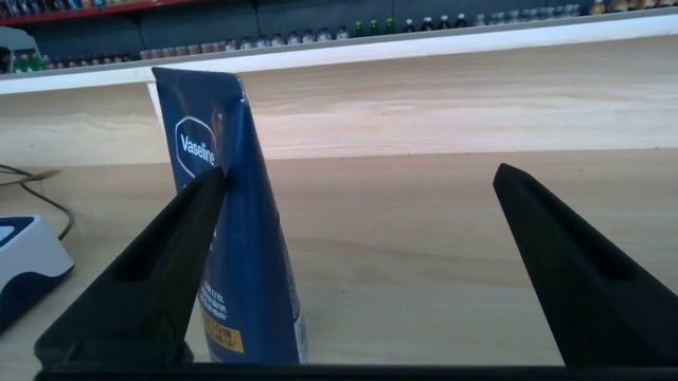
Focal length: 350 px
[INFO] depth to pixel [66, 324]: 6.4 centimeters.
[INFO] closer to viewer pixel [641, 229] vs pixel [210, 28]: Pixel [641, 229].
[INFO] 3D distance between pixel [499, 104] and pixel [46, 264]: 50.9 centimeters.
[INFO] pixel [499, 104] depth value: 43.3 centimeters.
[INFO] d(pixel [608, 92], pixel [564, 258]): 43.2 centimeters.
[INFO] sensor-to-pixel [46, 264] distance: 30.9 centimeters.
